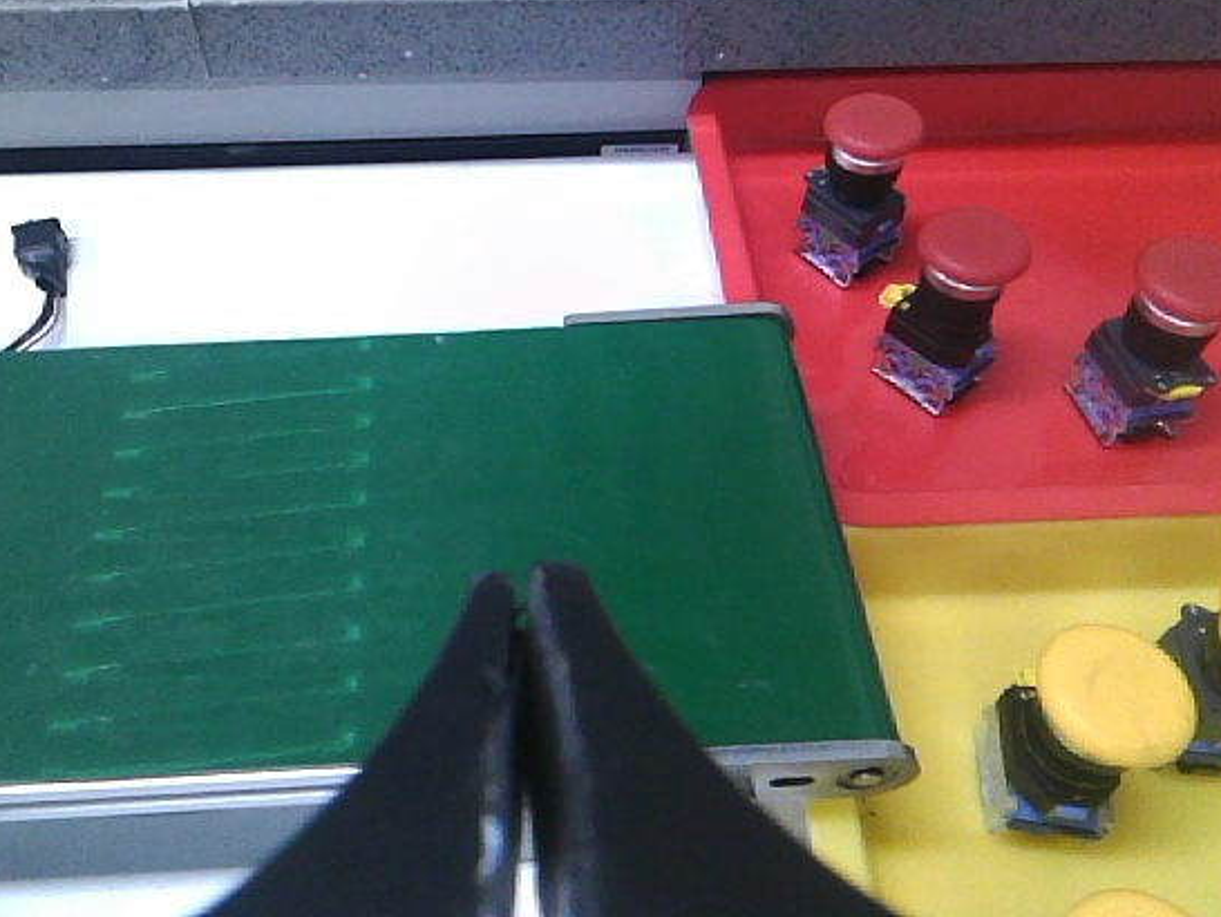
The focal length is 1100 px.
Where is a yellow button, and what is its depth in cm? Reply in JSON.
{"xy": [1117, 698], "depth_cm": 28.1}
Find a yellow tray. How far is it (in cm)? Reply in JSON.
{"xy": [967, 602], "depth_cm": 38.0}
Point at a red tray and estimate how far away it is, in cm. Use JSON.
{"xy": [1105, 162], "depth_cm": 52.5}
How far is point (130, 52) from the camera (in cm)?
48.1
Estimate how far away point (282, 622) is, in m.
0.308
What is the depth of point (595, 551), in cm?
32.1
